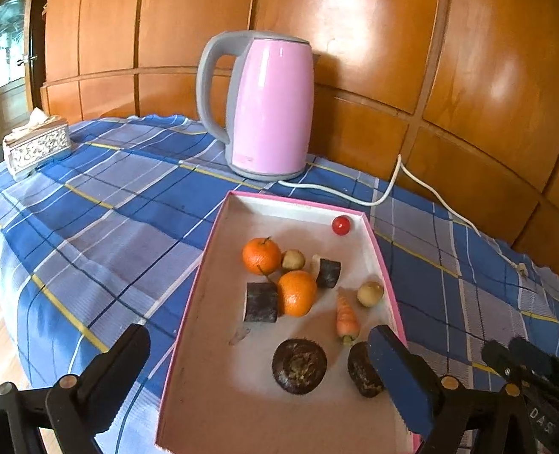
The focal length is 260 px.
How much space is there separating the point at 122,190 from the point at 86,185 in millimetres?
89

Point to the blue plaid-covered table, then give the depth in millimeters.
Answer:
[112, 225], 295 millimeters

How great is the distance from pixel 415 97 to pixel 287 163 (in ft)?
1.02

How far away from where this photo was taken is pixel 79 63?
63.8cm

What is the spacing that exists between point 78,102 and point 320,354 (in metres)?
1.18

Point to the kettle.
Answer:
[273,110]

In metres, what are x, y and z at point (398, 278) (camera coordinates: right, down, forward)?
(0.154, 0.063, 0.308)

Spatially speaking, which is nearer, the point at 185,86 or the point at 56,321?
the point at 56,321

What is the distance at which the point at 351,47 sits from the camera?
0.42 meters

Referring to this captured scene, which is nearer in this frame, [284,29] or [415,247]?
[415,247]

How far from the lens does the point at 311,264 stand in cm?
26.7

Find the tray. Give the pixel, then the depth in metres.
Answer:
[192,331], 0.198 metres

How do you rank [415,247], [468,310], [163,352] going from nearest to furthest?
[163,352] < [468,310] < [415,247]

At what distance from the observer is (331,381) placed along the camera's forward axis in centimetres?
18.7

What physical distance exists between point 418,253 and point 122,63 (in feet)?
3.06

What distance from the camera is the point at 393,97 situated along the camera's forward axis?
452 millimetres

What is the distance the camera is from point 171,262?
26.3 centimetres

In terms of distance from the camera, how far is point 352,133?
1.723 ft

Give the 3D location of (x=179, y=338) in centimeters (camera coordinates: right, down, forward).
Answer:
(-7.2, 8.0, 16.8)

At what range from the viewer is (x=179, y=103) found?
0.64 metres

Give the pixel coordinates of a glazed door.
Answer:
[3, 59]
